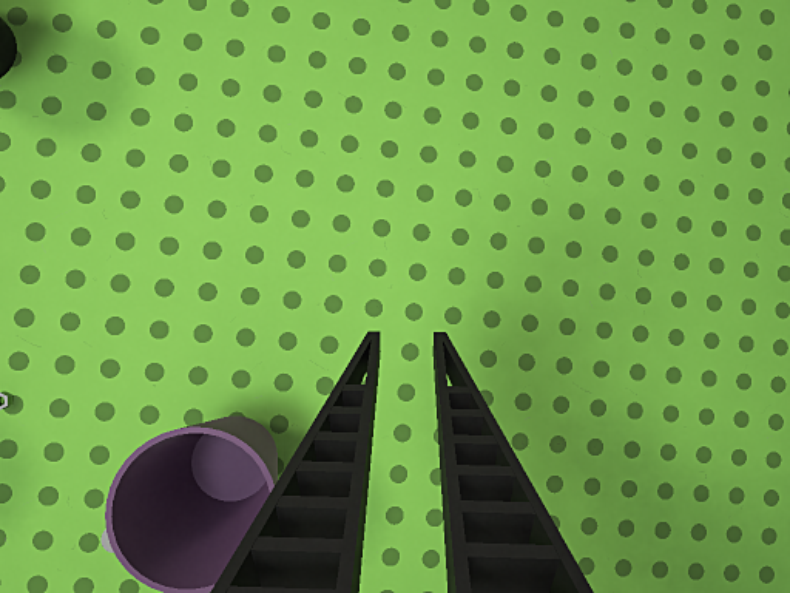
In this image, the depth of the nut at pixel (8, 400) is roughly 11.1 in.
The lateral offset of the cup at pixel (190, 502) from the gripper fingertips is 5.2 in to the left.
To be in line with the nut at pixel (8, 400), the fingertips should slide 9.9 in to the left.
The sideways correction needed to align the end effector with the spot at pixel (8, 170) is 10.2 in to the left.
